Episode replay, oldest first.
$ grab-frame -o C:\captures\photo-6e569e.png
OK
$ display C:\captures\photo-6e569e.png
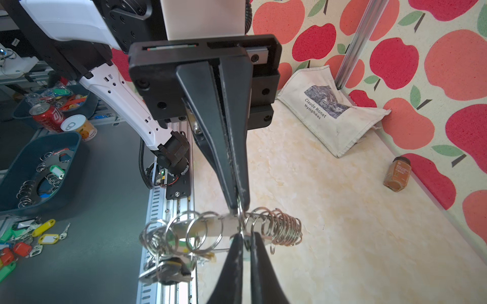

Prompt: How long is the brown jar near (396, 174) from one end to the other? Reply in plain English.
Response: Measured end to end, the brown jar near (396, 174) is approximately 114 millimetres.

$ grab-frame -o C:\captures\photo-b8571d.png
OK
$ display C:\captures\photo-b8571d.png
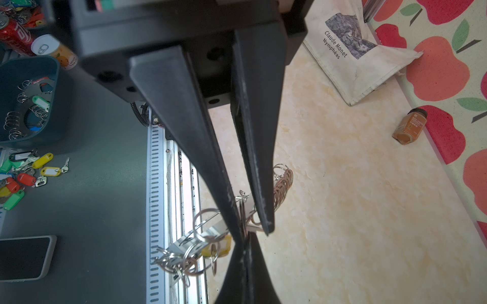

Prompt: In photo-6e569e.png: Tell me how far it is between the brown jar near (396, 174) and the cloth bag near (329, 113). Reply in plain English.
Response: The estimated distance from the cloth bag near (329, 113) to the brown jar near (396, 174) is 265 millimetres.

